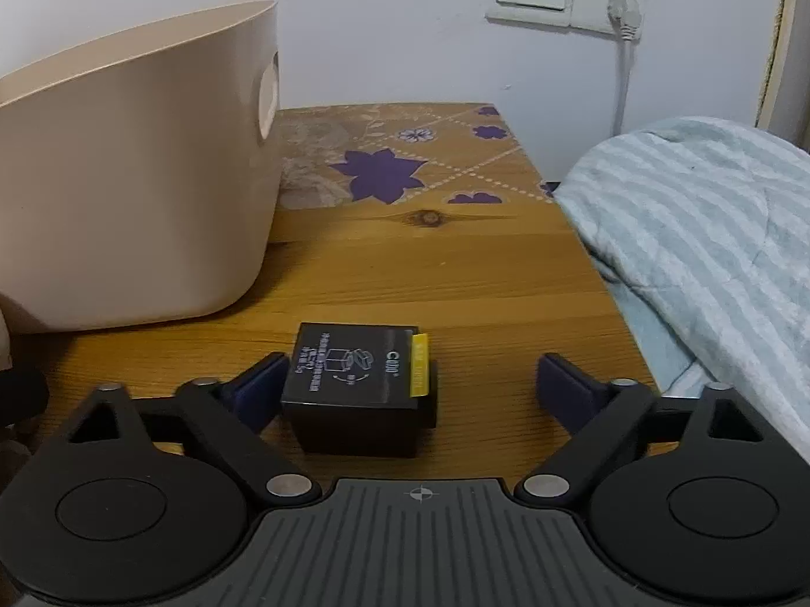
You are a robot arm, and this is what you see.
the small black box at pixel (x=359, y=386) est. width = 3.9 cm.
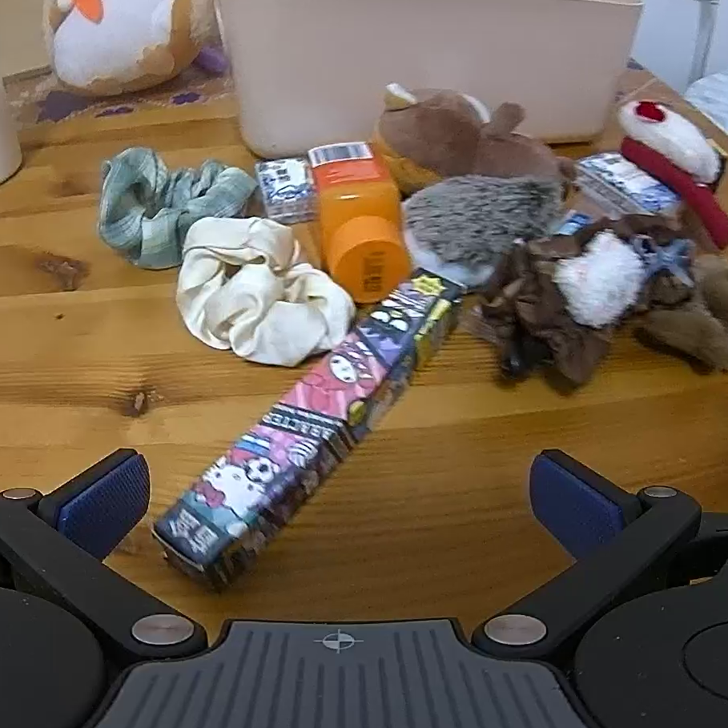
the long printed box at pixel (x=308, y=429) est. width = 3.2 cm.
